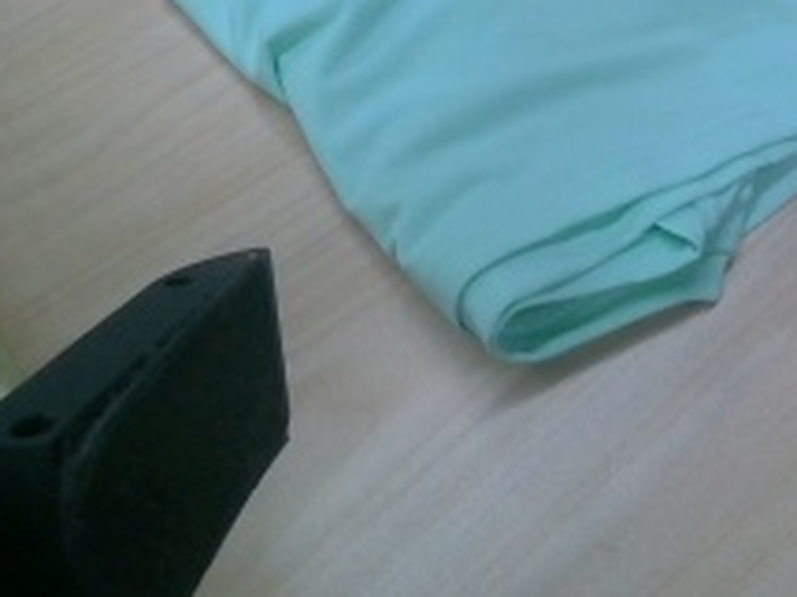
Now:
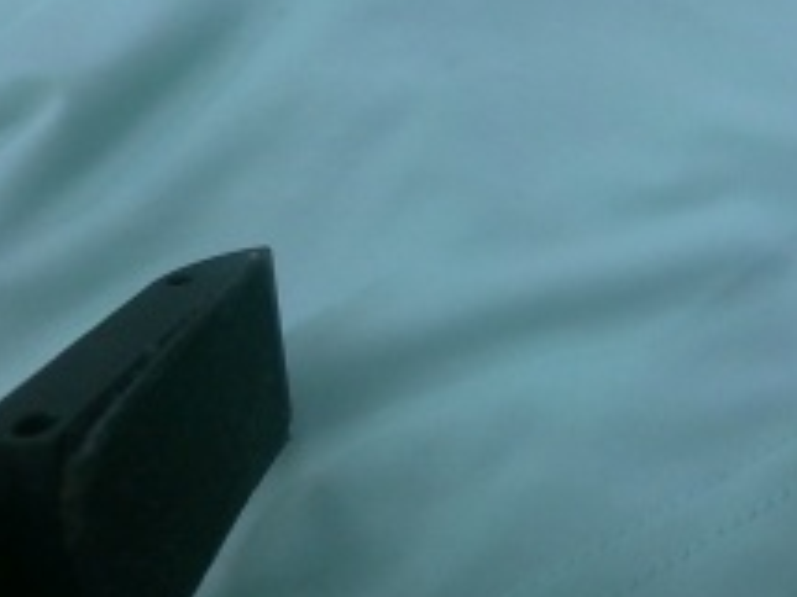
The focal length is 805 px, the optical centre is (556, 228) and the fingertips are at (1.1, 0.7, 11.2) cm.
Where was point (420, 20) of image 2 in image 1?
out of view
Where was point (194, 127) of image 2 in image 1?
[406, 21]
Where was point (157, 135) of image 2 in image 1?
[389, 26]
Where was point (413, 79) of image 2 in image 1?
out of view
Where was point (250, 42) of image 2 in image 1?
out of view
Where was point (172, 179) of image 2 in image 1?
[399, 43]
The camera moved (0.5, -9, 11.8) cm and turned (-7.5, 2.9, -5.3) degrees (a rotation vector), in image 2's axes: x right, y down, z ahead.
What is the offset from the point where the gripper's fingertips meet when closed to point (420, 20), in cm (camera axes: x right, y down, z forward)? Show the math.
Same point in image 1: out of view, so can't triangulate
Depth by eye ≈ 14.6 cm
Right of the camera = (x − centre x) × depth ÷ focal length = (420 − 556) × 14.6 ÷ 805 = -2.5 cm
Down from the camera = (y − centre y) × depth ÷ focal length = (20 − 228) × 14.6 ÷ 805 = -3.8 cm
Offset = (right, down, depth) − fingertips = (-2.5, -3.8, 14.6) − (1.1, 0.7, 11.2) = (-3.6, -4.5, 3.4) cm
Is that point where the fingertips would close? no
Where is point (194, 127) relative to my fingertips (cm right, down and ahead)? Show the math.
Same point in image 1: (406, 21)
Lens distortion: small
Corrected for the turn = (406, 21) rotated by (7.5, -2.9, 5.3) degrees = (382, -115)
Parallax in y = -115 − 127 = -242 px
Pixels from centre = -115 − 228 = -343 px
Depth = (focal length × move down − pixels from centre × move ahead) ÷ parallax = (805 × (-9) − (-343) × 11.8) ÷ (-242) = (-7245 − (-4047.4)) ÷ (-242) = -3197.6 ÷ (-242) = 13.2 cm
Right of the camera = (x − centre x) × depth ÷ focal length = (194 − 556) × 13.2 ÷ 805 = -5.9 cm
Down from the camera = (y − centre y) × depth ÷ focal length = (127 − 228) × 13.2 ÷ 805 = -1.7 cm
Offset = (right, down, depth) − fingertips = (-5.9, -1.7, 13.2) − (1.1, 0.7, 11.2) = (-7.0, -2.4, 2.0) cm
Is that point where the fingertips would close? no
